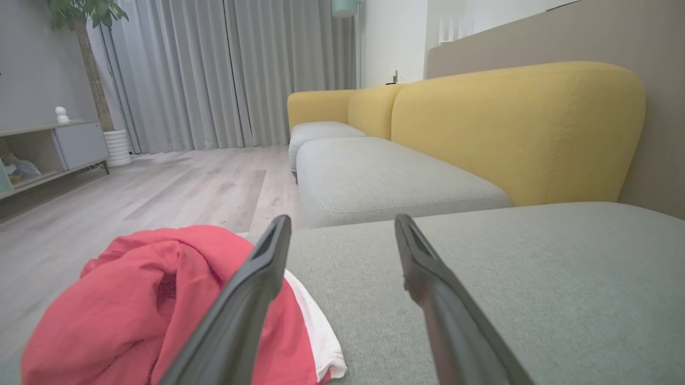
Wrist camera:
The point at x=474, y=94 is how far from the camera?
about 0.92m
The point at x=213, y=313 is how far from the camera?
about 0.06m
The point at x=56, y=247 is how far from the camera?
about 1.16m
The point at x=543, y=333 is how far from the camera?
about 0.24m
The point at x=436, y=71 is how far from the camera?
about 1.66m
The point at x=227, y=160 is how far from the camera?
about 2.77m
